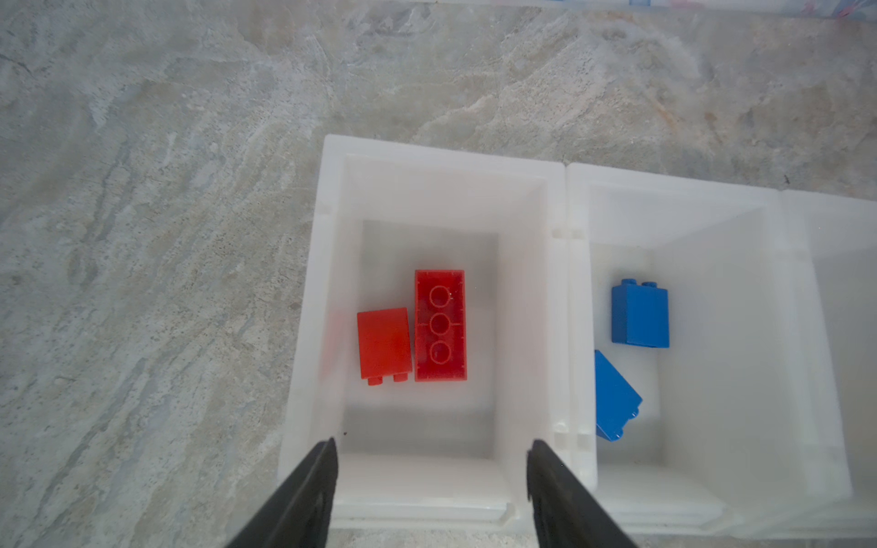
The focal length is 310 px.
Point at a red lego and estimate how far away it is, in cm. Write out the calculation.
Location: (440, 286)
Edge pixels: (414, 326), (465, 326)
Size in the image = 465 − 414 = 51 px
Actual size ≈ 3.1 cm
Distance = focal length × actual size / size in the image = 310 × 3.1 / 51 = 18.8 cm
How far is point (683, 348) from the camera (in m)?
0.204
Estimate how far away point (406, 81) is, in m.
0.247
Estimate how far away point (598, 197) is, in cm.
16.4
